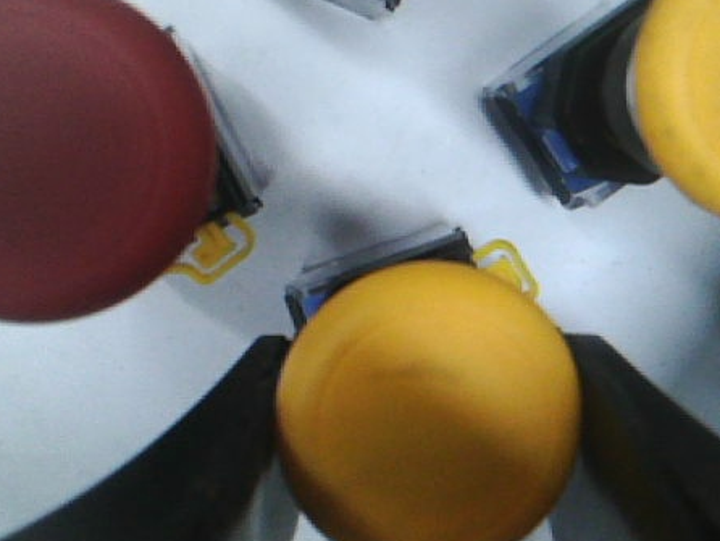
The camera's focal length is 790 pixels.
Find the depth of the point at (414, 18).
~16.1 centimetres

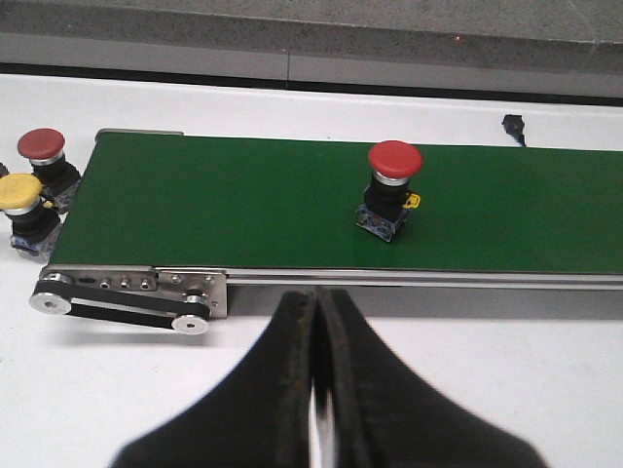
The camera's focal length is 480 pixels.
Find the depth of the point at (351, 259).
~37.1 centimetres

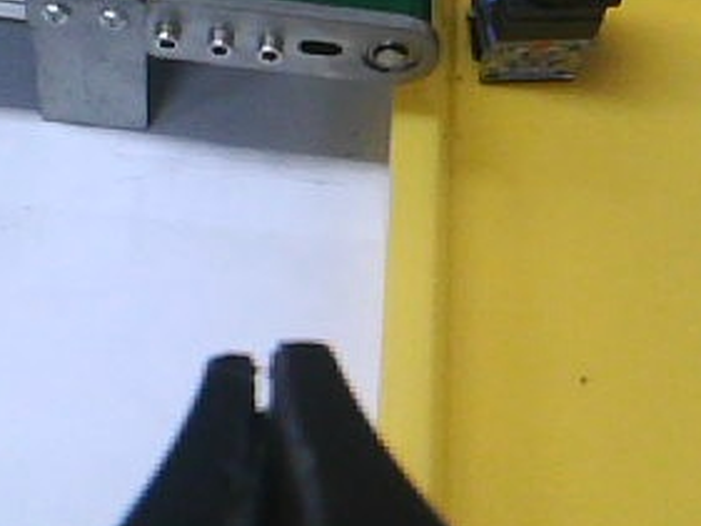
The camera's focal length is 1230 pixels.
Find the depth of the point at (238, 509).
~8.7 centimetres

